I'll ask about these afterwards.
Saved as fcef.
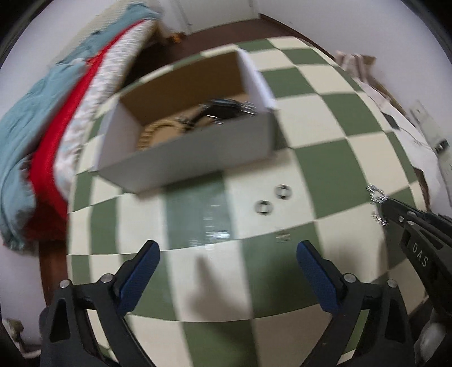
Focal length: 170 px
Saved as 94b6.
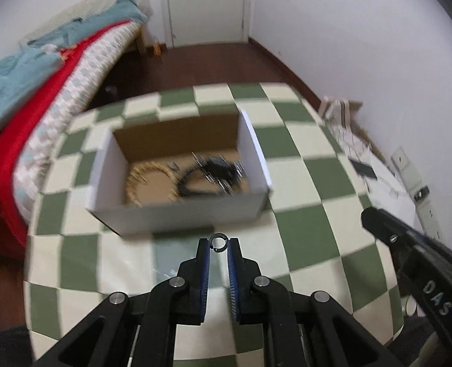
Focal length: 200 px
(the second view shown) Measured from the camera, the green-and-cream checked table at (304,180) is 26.3 centimeters away.
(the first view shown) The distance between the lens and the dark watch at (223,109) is 17.5 centimeters.
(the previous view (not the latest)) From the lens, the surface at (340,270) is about 12.2 centimeters away.
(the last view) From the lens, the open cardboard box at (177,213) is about 18.0 centimeters away.
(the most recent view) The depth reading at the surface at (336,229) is 22.3 centimeters.
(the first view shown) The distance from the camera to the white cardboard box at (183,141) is 12.4 centimeters.
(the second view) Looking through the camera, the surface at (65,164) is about 26.6 centimeters away.
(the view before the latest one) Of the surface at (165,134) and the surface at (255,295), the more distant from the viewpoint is the surface at (165,134).
